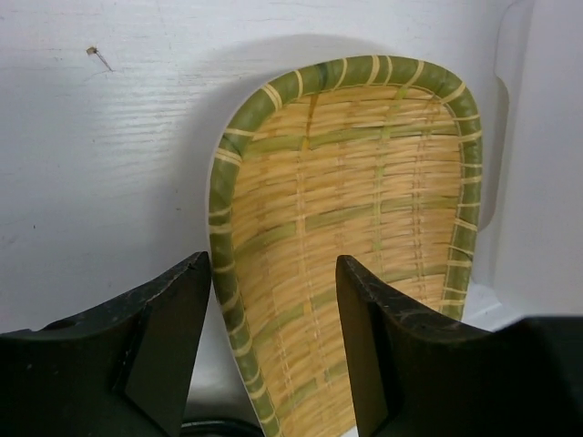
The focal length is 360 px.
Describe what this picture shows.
A woven tan item with a green wrapped rim lies on a pale surface, with two black gripper fingers in front of it and a whitish object at the right.
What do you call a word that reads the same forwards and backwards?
A palindrome
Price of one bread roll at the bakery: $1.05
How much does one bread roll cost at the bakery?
One bread roll costs $1.05.
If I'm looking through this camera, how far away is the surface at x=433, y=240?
approximately 219 mm
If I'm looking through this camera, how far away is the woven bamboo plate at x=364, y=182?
approximately 196 mm
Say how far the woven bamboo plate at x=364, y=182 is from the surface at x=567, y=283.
approximately 144 mm
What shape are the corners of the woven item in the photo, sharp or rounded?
The corners of the woven item that can be seen are rounded.
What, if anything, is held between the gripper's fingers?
Nothing clearly held
